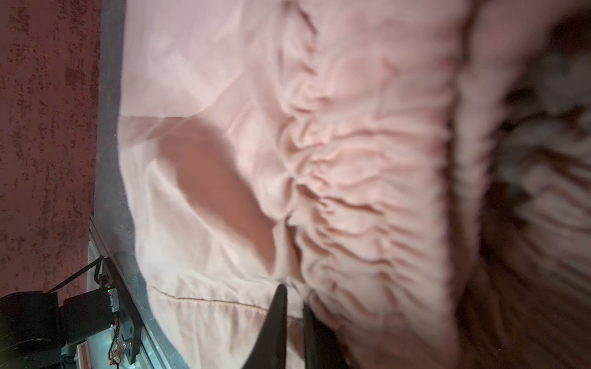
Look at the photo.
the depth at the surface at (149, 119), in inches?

5.6 inches from the camera.

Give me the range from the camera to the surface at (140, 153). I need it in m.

Depth: 0.115 metres.

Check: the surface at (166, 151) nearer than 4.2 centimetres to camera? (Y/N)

N

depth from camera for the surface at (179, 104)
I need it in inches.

Roughly 5.0 inches from the viewpoint.

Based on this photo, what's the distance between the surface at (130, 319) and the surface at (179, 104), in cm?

Close to 35.0 centimetres.

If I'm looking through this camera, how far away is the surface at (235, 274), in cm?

Maybe 10.2 centimetres.

